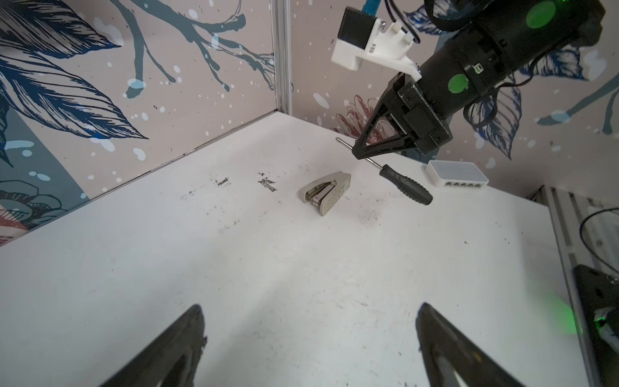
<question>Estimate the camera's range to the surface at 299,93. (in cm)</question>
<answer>around 72.9cm</answer>
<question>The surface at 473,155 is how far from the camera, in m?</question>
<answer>around 0.528m</answer>
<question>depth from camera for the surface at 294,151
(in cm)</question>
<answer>around 54.4cm</answer>
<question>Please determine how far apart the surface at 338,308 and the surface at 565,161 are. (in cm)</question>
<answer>around 54.8cm</answer>
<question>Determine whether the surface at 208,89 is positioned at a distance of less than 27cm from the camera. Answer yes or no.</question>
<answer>no</answer>
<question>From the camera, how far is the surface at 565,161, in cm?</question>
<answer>around 44.0cm</answer>
